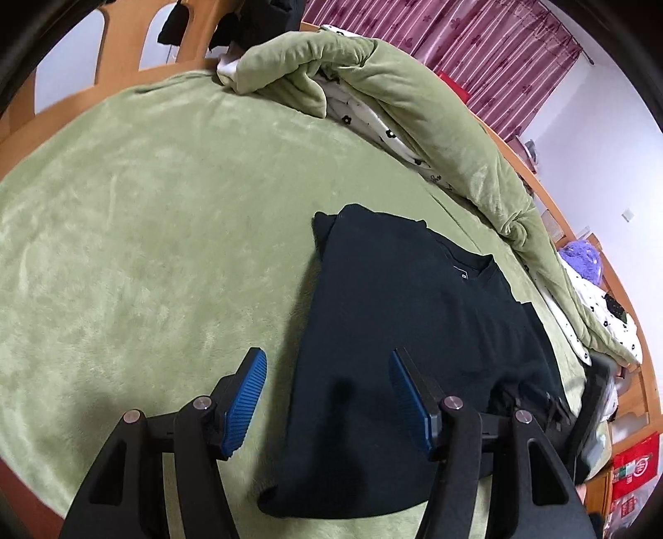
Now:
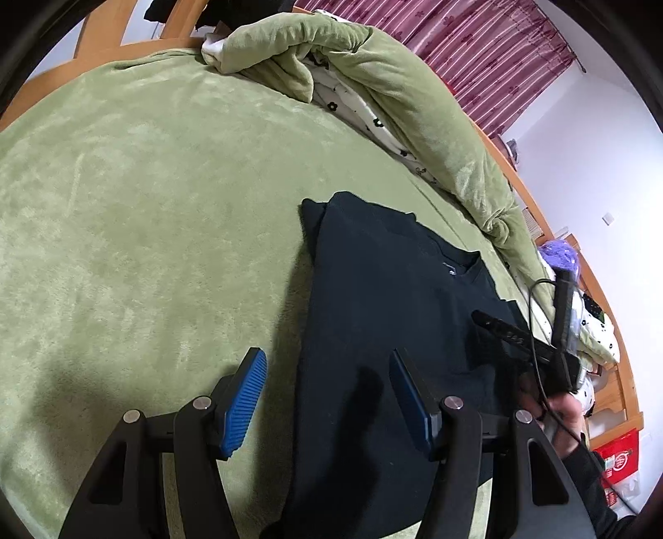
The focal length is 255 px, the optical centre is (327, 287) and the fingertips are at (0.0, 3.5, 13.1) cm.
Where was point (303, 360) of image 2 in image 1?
[302, 359]
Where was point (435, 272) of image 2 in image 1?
[444, 276]
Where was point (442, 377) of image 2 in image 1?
[446, 377]
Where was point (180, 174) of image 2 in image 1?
[205, 193]
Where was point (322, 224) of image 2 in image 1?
[330, 235]
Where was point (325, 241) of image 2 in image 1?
[332, 249]
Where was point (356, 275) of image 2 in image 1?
[361, 278]
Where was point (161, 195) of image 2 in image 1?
[189, 212]
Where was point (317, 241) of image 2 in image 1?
[324, 250]
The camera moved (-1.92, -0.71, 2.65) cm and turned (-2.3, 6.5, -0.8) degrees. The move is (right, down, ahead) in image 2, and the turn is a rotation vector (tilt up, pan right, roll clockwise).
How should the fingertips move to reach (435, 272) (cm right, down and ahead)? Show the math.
Same point in image 1: (444, 276)
Lens distortion: small
Without the rotation = (444, 276) rotated by (2.3, -6.5, 0.8) degrees = (411, 268)
Disparity in x = 411 - 435 = -24 px
Pixels from centre = 411 - 327 = 84 px
Depth = (focal length · move right - pixels from centre · move ahead) / disparity = (255 · (-1.92) - 84 · 2.65) / (-24) = (-489.6 - 222.6) / (-24) = -712.2 / (-24) = 29.7 cm
Right of the camera ≈ 13.5 cm
Down from the camera ≈ -1.9 cm
Offset = (right, down, depth) - fingertips = (13.5, -1.9, 29.7) - (0.0, 3.5, 13.1) = (13.5, -5.4, 16.6) cm
If I closed now, would that point be between the fingertips? no
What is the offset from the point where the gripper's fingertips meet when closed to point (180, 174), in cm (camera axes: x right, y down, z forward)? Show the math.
Same point in image 1: (205, 193)
Lens distortion: too large to triangulate
Depth by eye ≈ 18.7 cm
Right of the camera ≈ -13.5 cm
Down from the camera ≈ -10.3 cm
Offset = (right, down, depth) - fingertips = (-13.5, -10.3, 18.7) - (0.0, 3.5, 13.1) = (-13.5, -13.8, 5.6) cm
If I closed now, would that point be between the fingertips? no
